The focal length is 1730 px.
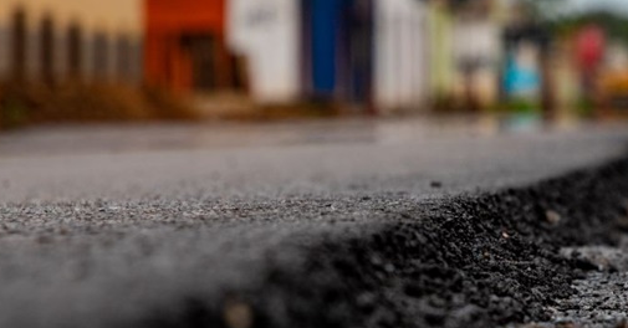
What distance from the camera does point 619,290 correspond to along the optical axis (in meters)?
4.28

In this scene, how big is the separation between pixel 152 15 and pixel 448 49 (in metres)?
27.9

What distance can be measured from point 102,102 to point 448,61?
42.0 meters

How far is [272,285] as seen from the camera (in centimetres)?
280

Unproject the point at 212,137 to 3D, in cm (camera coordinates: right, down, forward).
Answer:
(-93, -24, 1597)

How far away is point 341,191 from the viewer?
5364 millimetres

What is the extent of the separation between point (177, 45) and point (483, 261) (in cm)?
3406

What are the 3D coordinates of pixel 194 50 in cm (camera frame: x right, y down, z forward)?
(-221, -211, 3255)

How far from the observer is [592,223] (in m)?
6.14

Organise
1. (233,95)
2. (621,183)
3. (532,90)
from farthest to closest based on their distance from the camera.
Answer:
(532,90) → (233,95) → (621,183)

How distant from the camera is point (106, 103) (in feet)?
76.2

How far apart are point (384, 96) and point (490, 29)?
3061cm

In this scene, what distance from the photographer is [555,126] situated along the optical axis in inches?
792

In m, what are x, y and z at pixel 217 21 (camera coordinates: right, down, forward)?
(-2.09, -3.08, 37.96)

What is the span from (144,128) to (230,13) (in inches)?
704

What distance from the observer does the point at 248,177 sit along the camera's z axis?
683 cm

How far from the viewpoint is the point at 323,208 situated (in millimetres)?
4434

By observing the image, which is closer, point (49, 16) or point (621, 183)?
point (621, 183)

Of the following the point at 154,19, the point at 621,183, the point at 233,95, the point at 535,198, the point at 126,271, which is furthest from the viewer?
the point at 154,19

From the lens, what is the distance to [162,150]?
11.8 meters

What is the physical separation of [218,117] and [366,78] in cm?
1802

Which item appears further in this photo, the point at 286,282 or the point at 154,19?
the point at 154,19

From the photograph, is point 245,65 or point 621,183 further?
point 245,65
